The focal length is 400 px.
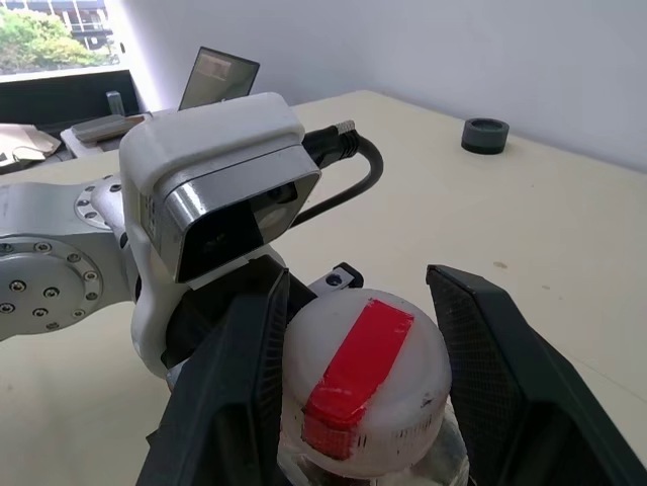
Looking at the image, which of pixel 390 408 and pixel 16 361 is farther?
pixel 16 361

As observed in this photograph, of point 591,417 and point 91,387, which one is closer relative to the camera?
point 591,417

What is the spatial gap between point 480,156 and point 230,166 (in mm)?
572

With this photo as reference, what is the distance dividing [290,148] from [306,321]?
1.84 inches

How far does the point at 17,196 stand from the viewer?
0.181 metres

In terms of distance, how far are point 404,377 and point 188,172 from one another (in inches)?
2.65

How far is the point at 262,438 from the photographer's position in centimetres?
6.3

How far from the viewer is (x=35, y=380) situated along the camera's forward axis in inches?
10.87

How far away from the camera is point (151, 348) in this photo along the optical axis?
0.154m

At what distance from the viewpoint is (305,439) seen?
82 mm

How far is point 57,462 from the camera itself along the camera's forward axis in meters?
0.231

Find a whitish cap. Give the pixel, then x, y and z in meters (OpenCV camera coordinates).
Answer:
(364, 376), at (0.009, 0.026, 0.079)

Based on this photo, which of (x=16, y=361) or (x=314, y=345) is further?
(x=16, y=361)

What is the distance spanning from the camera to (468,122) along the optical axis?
61.3 centimetres

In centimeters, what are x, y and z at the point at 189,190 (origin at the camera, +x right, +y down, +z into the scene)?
(-3.0, -1.3, 9.4)

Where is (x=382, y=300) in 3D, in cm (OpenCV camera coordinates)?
(1.5, 1.3, 9.4)

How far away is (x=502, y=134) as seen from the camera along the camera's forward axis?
0.589m
